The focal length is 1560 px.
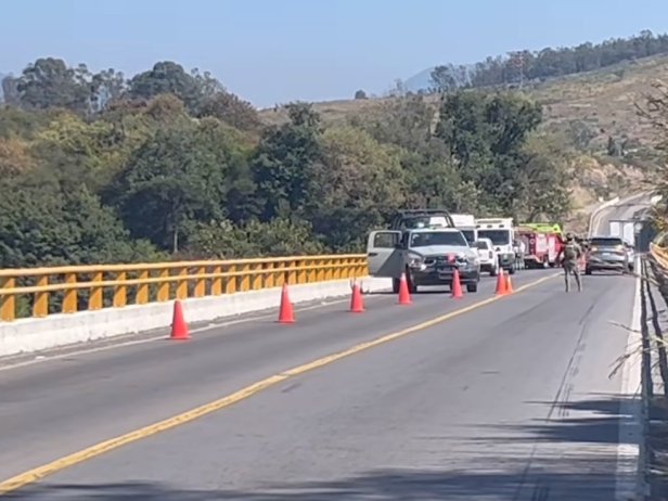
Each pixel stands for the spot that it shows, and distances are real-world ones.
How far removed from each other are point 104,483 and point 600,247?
48258 mm

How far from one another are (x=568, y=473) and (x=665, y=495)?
1953 millimetres

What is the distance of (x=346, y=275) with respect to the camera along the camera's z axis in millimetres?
46342

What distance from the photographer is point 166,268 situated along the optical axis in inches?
1173

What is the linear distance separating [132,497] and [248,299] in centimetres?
2420

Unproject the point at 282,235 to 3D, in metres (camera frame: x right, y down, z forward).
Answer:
(-2.47, -0.70, 74.65)

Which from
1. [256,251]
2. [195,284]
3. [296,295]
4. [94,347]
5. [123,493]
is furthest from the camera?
[256,251]

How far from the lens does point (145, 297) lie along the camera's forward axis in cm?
2834

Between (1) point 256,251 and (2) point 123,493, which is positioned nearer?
(2) point 123,493

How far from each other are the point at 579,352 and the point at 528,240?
53.7 m

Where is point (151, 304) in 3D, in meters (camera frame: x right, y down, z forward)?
(-3.30, 0.97, 28.18)

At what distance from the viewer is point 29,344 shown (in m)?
22.4

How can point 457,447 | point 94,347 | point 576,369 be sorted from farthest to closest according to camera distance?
point 94,347, point 576,369, point 457,447

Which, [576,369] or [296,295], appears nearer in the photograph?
[576,369]

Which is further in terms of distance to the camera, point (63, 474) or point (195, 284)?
point (195, 284)

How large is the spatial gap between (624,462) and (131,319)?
634 inches

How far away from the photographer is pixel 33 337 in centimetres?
2253

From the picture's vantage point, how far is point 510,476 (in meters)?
11.3

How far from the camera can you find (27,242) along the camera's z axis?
67.8m

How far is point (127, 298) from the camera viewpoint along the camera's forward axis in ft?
101

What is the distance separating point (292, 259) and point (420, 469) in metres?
29.2

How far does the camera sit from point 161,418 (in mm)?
14669

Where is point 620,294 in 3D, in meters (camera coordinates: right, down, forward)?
(7.74, 1.18, 41.97)
